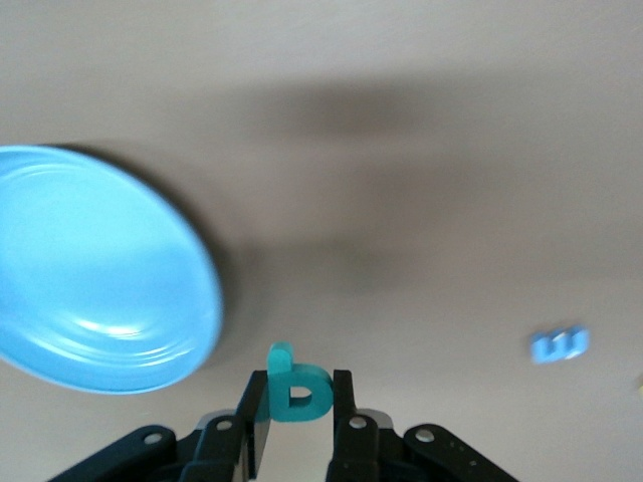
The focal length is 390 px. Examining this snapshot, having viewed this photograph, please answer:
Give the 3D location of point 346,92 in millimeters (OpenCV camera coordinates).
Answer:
(12, -88, 224)

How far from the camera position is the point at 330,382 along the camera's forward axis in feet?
0.52

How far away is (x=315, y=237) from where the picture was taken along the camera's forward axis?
10.50 inches

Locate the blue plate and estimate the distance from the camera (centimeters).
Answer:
(90, 271), 28.2 centimeters

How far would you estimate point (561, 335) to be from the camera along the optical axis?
28.9cm

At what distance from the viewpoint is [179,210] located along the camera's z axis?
26.2 centimetres

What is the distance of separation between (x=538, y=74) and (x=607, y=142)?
2.40 inches

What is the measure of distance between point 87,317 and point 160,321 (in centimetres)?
5.9

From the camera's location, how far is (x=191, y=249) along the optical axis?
261 millimetres

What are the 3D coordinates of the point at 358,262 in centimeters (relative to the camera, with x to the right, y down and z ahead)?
(2.3, 1.2, 27.4)

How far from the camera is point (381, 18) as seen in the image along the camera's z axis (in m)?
0.21

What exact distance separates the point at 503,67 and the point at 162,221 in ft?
0.74

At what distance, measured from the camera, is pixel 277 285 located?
11.24 inches

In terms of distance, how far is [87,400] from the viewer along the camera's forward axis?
0.35m

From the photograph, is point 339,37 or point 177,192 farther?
point 177,192

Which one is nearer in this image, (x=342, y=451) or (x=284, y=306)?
(x=342, y=451)

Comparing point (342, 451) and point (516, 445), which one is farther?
point (516, 445)

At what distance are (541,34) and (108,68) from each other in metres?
0.24
